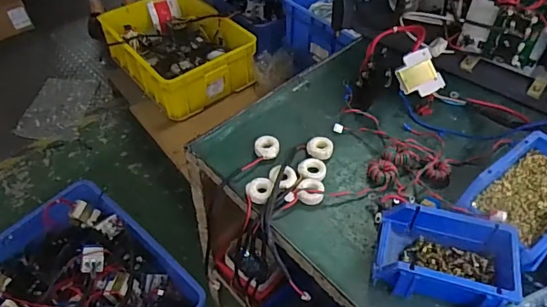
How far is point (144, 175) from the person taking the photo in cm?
168.6

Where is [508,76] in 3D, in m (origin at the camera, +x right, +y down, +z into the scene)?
(0.442, -0.145, 0.849)

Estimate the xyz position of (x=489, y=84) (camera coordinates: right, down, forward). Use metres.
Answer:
(0.409, -0.131, 0.854)

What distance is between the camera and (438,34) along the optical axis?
0.884m

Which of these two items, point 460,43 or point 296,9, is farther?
point 296,9

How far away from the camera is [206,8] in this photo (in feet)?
6.868

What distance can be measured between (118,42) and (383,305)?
1623mm

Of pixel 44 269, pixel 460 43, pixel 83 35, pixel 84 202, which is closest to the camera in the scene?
pixel 460 43

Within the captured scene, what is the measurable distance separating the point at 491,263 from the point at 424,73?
1.115 feet

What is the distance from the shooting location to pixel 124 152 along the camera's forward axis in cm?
177.0

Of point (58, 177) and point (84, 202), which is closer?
point (84, 202)

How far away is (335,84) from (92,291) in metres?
0.898

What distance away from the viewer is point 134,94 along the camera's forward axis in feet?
6.209

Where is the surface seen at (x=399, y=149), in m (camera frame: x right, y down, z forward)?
(0.203, -0.007, 0.725)

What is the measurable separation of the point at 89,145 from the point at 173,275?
0.862 metres

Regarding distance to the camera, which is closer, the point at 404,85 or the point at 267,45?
the point at 404,85

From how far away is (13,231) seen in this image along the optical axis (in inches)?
53.12

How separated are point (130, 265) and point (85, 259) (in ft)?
0.403

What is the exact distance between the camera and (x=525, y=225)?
1.983 ft

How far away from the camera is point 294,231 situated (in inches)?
25.42

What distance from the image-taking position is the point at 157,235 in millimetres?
1579

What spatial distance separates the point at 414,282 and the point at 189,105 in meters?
1.278

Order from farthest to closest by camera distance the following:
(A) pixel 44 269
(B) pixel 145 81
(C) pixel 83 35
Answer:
(C) pixel 83 35 > (B) pixel 145 81 > (A) pixel 44 269
